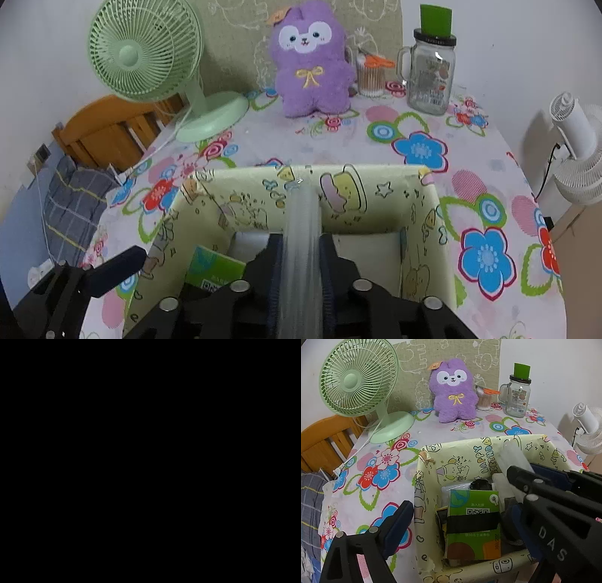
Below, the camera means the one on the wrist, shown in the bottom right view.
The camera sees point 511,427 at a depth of 14 inches.
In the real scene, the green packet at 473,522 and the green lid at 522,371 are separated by 17 inches, point to point.
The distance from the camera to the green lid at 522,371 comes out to 12 inches.
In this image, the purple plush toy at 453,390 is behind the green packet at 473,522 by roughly 9 inches.
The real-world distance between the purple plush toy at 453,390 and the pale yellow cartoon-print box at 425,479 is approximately 12 inches.
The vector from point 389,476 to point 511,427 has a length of 14 inches.
